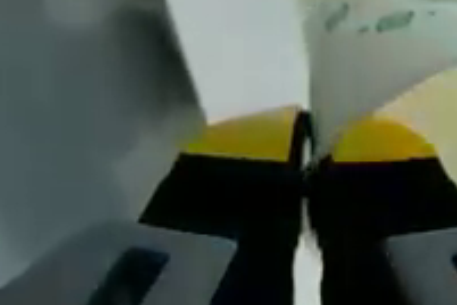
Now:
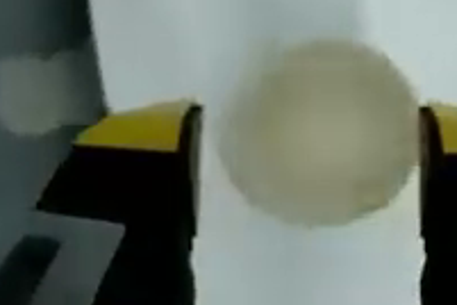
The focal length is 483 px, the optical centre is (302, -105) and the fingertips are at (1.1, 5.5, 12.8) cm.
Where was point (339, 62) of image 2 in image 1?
out of view
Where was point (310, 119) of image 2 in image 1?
[378, 6]
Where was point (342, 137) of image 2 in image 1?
[409, 23]
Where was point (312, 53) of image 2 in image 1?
out of view
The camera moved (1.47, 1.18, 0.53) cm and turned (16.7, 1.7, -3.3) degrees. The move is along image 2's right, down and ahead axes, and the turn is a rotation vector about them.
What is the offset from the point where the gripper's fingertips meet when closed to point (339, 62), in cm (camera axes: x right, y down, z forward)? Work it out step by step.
In image 1: out of view, so can't triangulate
Depth by eye ≈ 16.5 cm
Right of the camera ≈ 1.3 cm
Down from the camera ≈ 6.0 cm
Offset = (right, down, depth) - fingertips = (1.3, 6.0, 16.5) - (1.1, 5.5, 12.8) = (0.2, 0.5, 3.7) cm
Is that point where the fingertips would close? no
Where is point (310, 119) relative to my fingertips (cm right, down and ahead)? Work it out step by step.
In image 1: (378, 6)
Lens distortion: too large to triangulate
Depth by eye ≈ 15.9 cm
Right of the camera ≈ 0.3 cm
Down from the camera ≈ 8.0 cm
Offset = (right, down, depth) - fingertips = (0.3, 8.0, 15.9) - (1.1, 5.5, 12.8) = (-0.8, 2.5, 3.1) cm
Is that point where the fingertips would close? no
